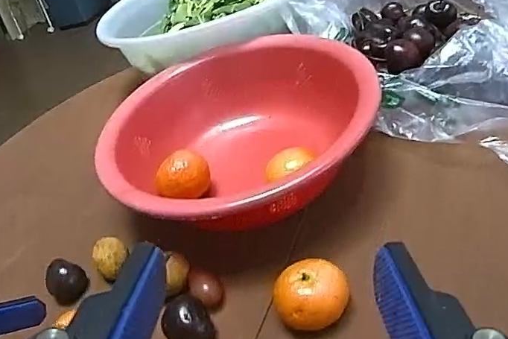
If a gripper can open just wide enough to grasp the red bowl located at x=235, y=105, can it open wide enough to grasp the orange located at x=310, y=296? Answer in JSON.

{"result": "yes"}

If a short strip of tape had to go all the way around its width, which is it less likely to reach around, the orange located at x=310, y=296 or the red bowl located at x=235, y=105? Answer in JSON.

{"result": "the red bowl"}

